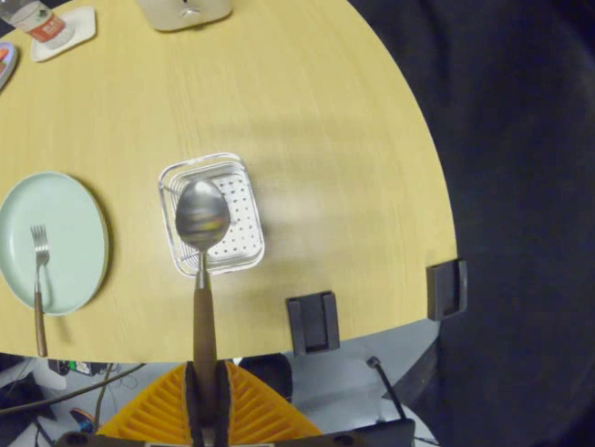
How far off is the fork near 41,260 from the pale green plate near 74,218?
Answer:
8.7 cm
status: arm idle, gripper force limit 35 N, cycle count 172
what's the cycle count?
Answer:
172 cycles
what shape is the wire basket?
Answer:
It's roughly rectangular with rounded corners.
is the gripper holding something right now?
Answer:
Yes, it's holding a spoon.
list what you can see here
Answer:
A spoon in an orange gripper, a metal wire basket, a pale green plate with a fork on it, a bottle, a wooden table, two black pieces at the table edge and some cables.
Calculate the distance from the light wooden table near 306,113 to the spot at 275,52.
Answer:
11.7 cm
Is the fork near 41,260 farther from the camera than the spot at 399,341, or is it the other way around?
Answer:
The spot at 399,341
